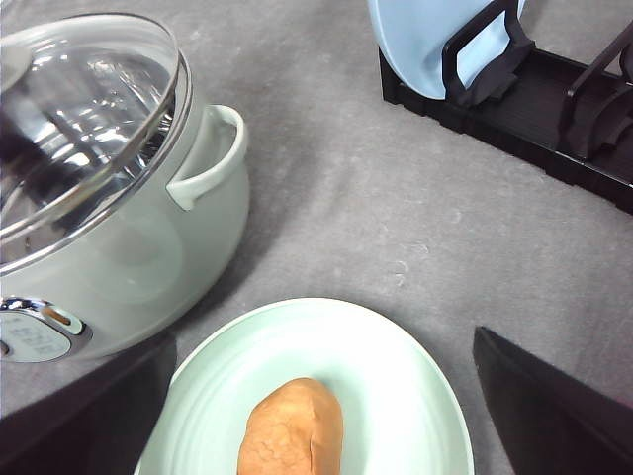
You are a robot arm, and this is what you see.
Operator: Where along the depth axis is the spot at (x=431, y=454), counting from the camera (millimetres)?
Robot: 269 millimetres
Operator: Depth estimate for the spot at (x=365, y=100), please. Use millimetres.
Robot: 461 millimetres
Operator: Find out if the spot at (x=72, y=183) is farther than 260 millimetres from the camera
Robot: Yes
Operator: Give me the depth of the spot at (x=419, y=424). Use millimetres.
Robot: 279 millimetres
